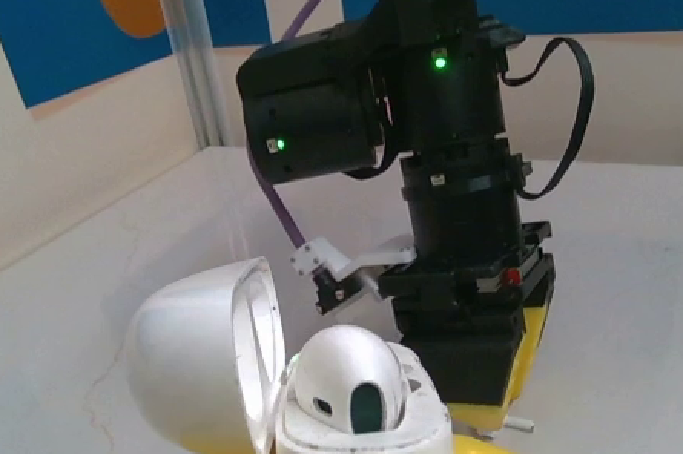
### If you packed items into a bag while scanning the picture left to right, would the white earbud at <349, 381> go in after the lid?
[A] yes
[B] no
A

### Would you need to subtract from the lid's x-coordinate to reach the centre's x?
[A] yes
[B] no
B

